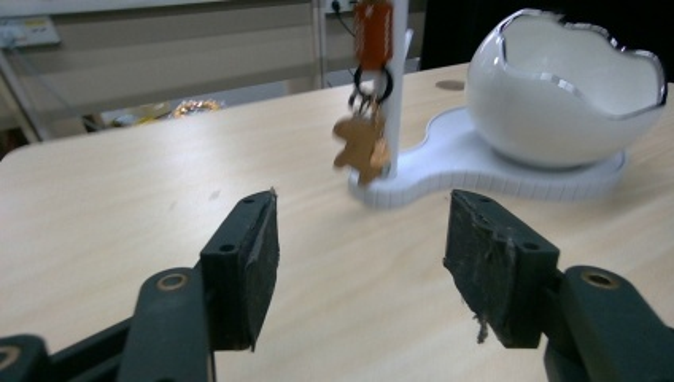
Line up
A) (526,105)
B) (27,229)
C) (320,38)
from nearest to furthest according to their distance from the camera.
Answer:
(526,105) < (27,229) < (320,38)

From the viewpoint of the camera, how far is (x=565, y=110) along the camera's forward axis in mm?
221

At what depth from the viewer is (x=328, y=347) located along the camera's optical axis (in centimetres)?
17.0

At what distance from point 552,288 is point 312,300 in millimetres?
143

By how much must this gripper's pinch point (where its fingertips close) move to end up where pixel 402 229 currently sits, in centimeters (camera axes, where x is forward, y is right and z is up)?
(12.8, 3.6, -2.0)

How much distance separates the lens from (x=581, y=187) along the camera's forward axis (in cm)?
25.9

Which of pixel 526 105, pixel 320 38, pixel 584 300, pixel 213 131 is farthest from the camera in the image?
pixel 320 38

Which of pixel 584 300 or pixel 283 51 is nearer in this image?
pixel 584 300

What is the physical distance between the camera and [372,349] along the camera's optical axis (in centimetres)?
16.8

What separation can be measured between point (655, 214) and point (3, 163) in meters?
0.577

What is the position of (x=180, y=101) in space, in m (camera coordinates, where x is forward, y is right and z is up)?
(1.509, -0.688, 0.396)

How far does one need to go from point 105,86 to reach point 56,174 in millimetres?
1257

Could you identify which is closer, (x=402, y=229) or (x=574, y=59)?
(x=402, y=229)

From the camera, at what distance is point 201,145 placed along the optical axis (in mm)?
363

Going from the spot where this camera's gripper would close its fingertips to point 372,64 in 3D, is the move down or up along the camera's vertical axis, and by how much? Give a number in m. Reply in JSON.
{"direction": "up", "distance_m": 0.086}

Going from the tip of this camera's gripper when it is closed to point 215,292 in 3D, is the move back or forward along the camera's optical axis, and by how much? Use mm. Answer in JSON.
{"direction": "back", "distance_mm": 44}

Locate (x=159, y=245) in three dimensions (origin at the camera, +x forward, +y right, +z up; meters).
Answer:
(0.235, -0.121, -0.037)

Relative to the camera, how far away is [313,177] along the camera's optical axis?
0.303 metres

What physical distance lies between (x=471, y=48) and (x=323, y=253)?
4.424ft

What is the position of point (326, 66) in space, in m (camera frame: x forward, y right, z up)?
(1.702, -0.052, 0.618)

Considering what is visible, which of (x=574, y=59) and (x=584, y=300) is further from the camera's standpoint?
(x=574, y=59)

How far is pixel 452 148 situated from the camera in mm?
310

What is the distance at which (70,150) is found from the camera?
1.201 feet

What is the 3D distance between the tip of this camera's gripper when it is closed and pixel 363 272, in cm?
10.5

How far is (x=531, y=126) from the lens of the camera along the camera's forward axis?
0.238 meters

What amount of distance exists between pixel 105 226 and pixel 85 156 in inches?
5.63

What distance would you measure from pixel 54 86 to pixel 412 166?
1.503 meters
